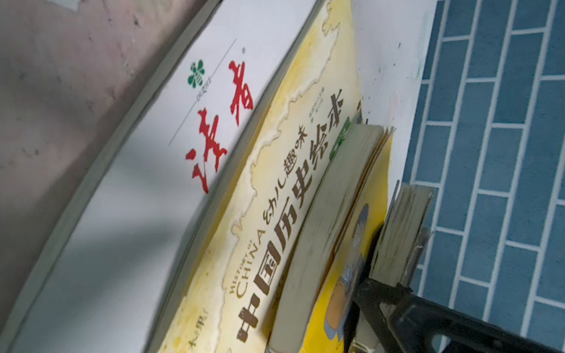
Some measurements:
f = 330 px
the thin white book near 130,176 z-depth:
91 millimetres
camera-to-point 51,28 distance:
71 millimetres
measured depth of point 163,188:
102 millimetres
